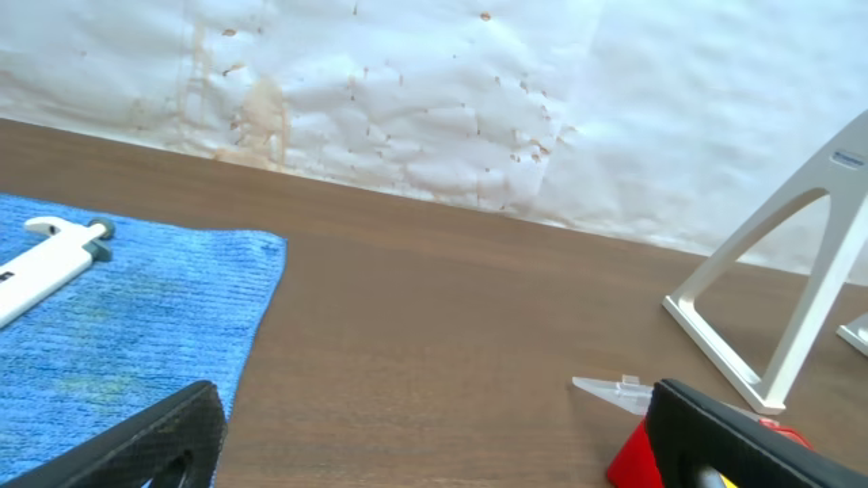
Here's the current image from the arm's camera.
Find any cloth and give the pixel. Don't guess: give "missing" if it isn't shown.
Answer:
(136, 338)
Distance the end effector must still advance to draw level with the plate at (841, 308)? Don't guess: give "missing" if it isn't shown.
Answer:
missing
